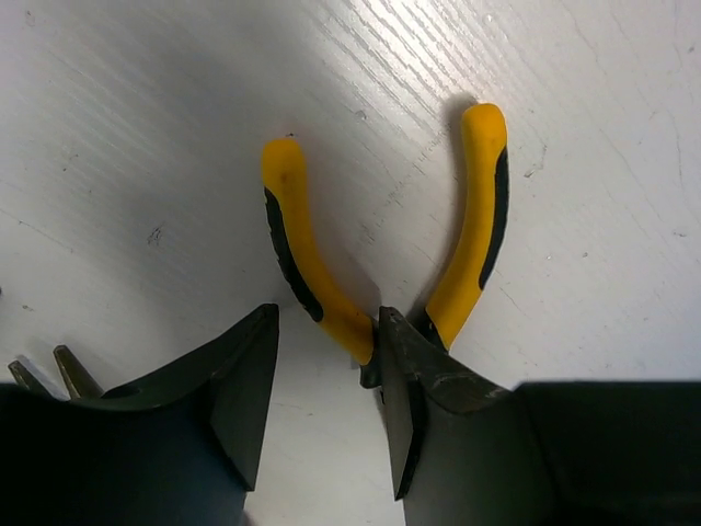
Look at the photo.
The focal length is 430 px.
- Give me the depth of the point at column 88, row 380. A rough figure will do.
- 6 inches.
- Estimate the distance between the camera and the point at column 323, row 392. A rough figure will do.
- 7 inches.
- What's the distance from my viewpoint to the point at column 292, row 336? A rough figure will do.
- 6 inches.
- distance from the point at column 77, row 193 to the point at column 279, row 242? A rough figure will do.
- 2 inches.
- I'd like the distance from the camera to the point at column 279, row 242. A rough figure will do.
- 5 inches.
